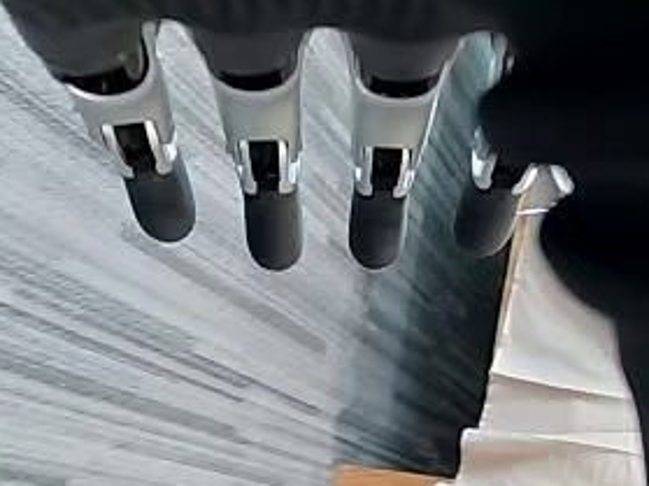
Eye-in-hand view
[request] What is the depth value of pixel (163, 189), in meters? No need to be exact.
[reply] 0.17 m.
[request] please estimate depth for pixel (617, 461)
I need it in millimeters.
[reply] The camera is 999 mm from pixel (617, 461).
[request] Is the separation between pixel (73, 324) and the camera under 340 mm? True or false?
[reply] false
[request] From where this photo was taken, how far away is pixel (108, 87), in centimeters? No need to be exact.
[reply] It's about 13 cm away.
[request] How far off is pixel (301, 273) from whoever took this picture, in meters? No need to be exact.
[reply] Looks like 1.15 m.
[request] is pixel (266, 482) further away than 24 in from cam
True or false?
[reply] true
